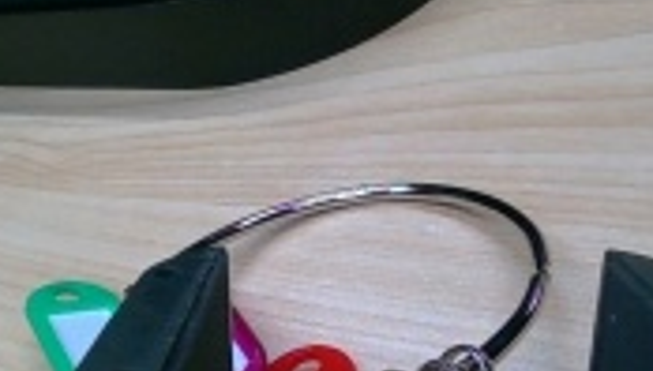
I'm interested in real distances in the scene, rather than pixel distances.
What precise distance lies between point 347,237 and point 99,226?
0.07 metres

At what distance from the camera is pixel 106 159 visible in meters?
0.25

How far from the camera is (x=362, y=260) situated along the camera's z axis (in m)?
0.18

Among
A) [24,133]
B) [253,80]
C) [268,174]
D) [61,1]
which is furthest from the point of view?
[61,1]

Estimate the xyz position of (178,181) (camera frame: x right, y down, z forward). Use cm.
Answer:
(-4.0, -0.1, 22.7)

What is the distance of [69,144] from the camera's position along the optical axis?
26.0 cm

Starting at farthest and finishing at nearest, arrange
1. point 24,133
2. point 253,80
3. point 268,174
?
1. point 24,133
2. point 253,80
3. point 268,174

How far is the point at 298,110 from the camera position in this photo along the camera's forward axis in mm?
234

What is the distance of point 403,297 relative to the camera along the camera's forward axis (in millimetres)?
171

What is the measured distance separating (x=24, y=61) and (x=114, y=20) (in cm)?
5.3

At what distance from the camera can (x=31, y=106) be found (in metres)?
0.29

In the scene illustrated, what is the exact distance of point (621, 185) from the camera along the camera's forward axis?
6.90 inches

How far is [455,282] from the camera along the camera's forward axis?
0.17m

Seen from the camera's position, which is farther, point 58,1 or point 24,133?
point 58,1

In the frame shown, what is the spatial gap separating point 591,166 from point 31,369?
0.449ft

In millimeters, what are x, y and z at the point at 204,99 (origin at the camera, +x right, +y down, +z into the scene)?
(-37, -26, 254)

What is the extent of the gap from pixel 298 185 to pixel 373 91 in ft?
0.12

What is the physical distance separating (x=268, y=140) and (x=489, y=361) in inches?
4.75

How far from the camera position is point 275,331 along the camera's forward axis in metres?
0.17

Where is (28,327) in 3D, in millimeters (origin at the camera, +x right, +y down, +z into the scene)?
(-74, 36, 201)

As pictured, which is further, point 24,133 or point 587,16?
point 24,133

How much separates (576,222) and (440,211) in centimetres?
3.1
